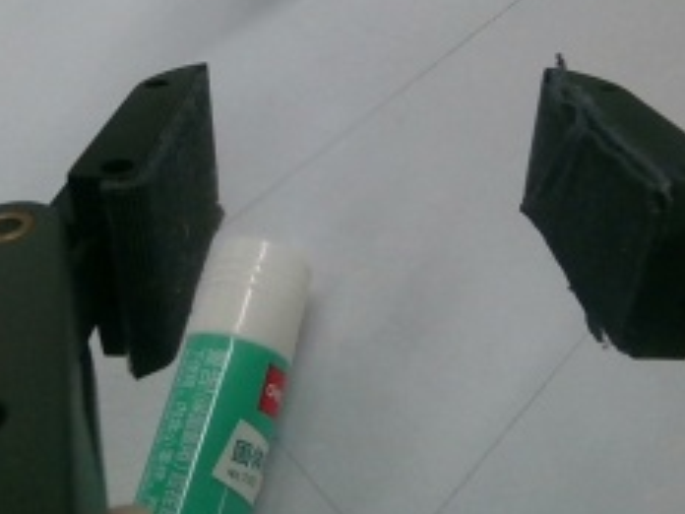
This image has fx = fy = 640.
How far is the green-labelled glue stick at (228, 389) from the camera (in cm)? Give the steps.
Real size ≈ 2.4 cm
Edges: (176, 375), (281, 405)
Size in pixels = √((281 - 176)² + (405 - 375)²) = 109 px
Depth = focal length × real size / size in pixels = 640 × 2.4 / 109 = 14.1 cm
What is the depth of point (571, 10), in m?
0.240
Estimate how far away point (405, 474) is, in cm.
15.0
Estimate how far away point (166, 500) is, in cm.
12.5
